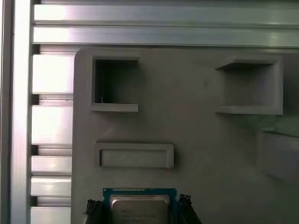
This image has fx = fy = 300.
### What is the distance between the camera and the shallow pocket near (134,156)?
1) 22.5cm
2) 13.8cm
1)

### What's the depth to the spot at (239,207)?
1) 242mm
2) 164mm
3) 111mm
1)

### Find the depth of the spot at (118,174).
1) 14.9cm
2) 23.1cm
2)

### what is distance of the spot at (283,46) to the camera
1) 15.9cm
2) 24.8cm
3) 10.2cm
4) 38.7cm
2)

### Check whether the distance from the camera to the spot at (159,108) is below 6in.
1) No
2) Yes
1)

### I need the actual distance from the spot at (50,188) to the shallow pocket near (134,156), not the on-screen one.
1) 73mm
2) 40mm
1)

